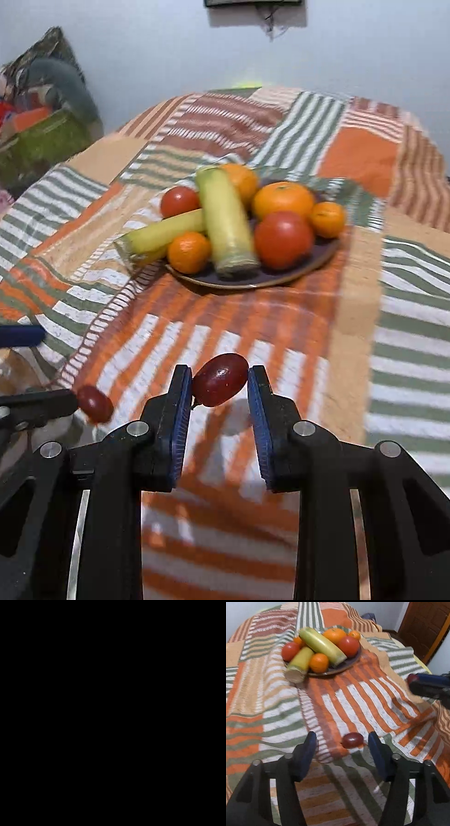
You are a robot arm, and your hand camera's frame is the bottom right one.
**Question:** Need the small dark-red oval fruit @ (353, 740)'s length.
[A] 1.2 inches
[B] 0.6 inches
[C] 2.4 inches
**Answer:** [A]

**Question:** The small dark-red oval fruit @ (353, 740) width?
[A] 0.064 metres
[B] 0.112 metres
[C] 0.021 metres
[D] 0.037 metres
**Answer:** [C]

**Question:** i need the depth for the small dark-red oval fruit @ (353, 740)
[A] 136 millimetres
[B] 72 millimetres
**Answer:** [A]

